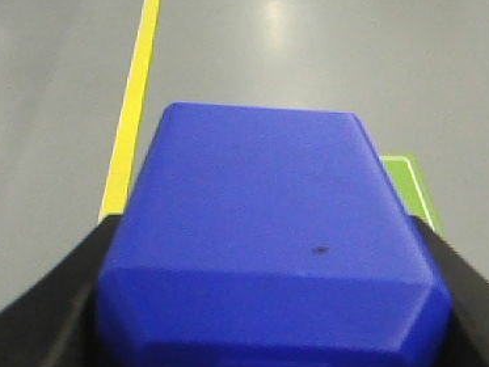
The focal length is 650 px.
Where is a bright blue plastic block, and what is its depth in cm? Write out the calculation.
Pixel: (270, 279)
Opposite edges: (102, 270), (435, 270)
Size in pixels = 435 - 102 = 333 px
True size: about 4.5 cm
Depth = focal length * true size / size in pixels = 650 * 4.5 / 333 = 8.8 cm
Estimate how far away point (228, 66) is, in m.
2.04
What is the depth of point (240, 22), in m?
2.28
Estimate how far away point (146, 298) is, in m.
0.08
